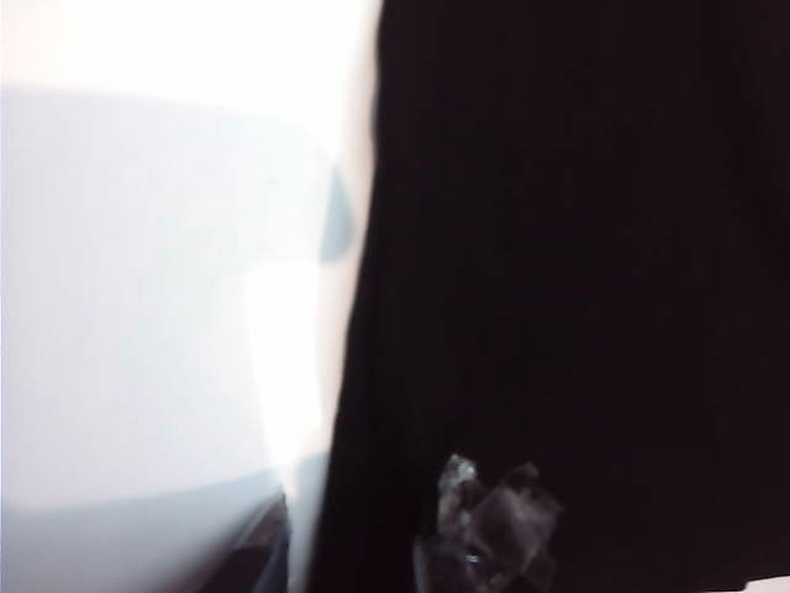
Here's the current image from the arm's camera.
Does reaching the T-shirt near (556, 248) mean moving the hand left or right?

right

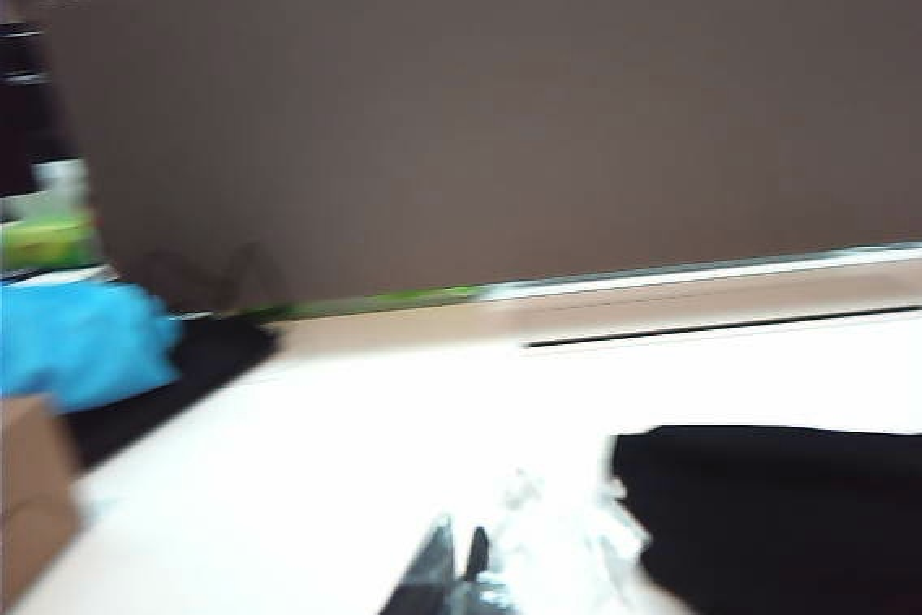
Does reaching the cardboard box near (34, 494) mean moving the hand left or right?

left

